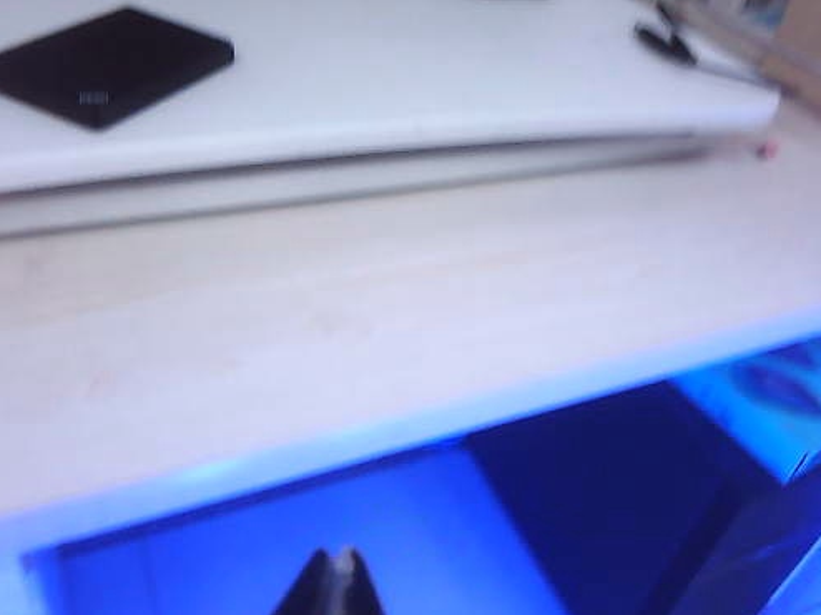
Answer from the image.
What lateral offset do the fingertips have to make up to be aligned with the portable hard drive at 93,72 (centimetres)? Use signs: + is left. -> 16.0
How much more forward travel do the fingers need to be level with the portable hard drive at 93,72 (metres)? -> 0.333
